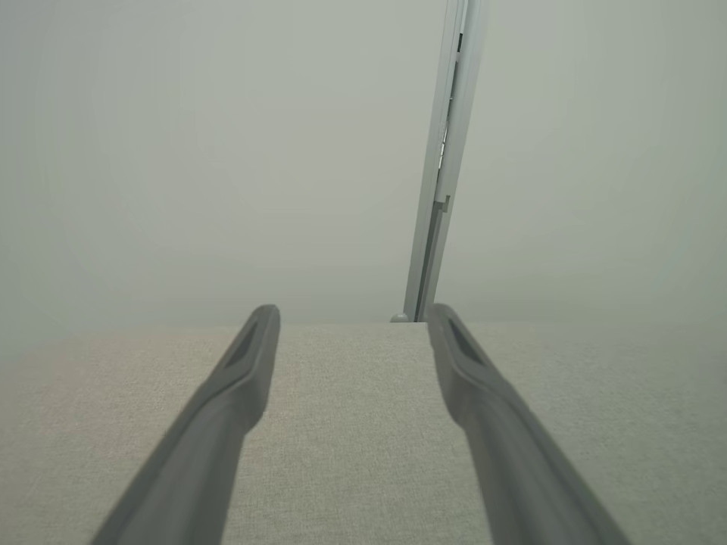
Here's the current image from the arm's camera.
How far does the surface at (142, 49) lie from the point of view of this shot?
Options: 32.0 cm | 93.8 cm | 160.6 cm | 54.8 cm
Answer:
54.8 cm
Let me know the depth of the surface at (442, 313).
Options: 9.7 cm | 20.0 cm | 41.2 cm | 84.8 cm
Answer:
9.7 cm
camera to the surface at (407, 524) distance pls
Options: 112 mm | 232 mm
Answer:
232 mm
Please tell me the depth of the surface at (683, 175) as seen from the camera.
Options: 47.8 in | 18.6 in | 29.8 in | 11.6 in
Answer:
29.8 in
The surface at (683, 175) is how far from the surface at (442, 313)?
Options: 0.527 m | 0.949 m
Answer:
0.949 m
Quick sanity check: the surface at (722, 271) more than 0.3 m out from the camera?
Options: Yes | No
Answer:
Yes
